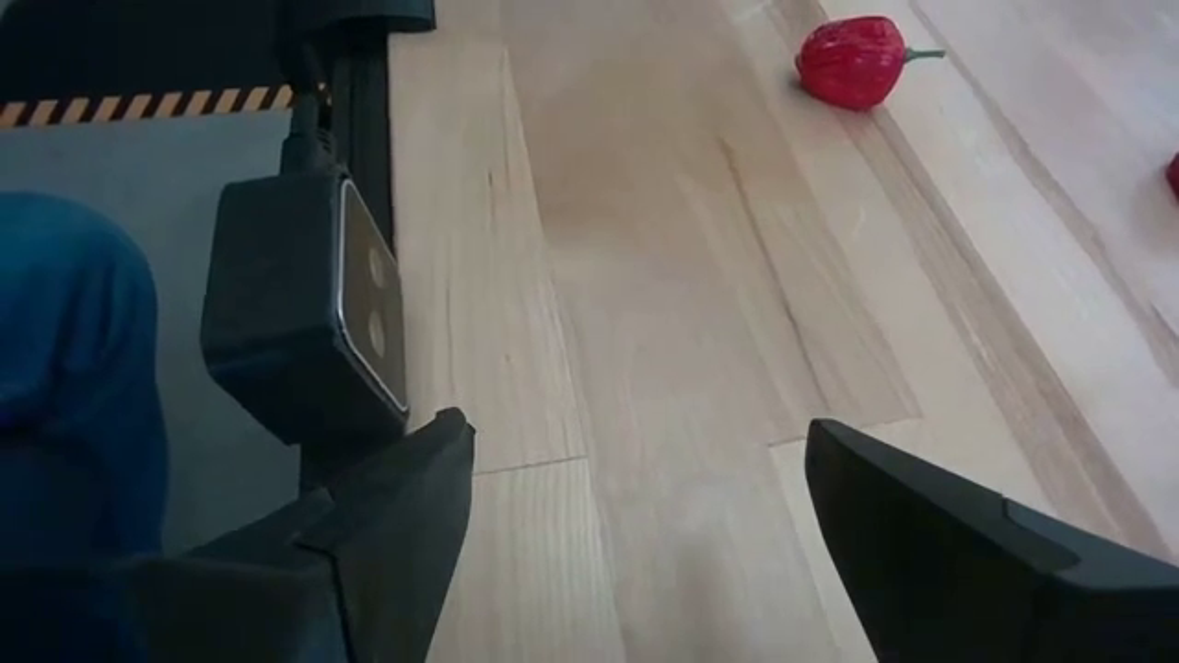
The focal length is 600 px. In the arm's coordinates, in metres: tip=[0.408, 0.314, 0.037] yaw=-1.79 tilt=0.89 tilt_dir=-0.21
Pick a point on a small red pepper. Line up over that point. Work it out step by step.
Small red pepper: at (853, 56)
Spot straight below the gripper: (638, 498)
Error right in the picture ≈ 0.082 m
Error up in the picture ≈ 0.153 m
Picture right, in the arm's axes = (cos(yaw), sin(yaw)) = (cos(-1.79), sin(-1.79)) = (-0.217, -0.976)
Picture up, in the arm's axes = (-sin(yaw), cos(yaw)) = (0.976, -0.217)
Move = error right × picture right + error up × picture up = 0.082 × (-0.217, -0.976) + 0.153 × (0.976, -0.217) = (0.132, -0.113) m
New position = tip + move = (0.408, 0.314) + (0.132, -0.113) = (0.540, 0.201) m
Distance to move = √(0.132² + (-0.113)²) = 0.174 m
Lined up already (within 0.02 m)? 0.174 ≥ 0.02, so no
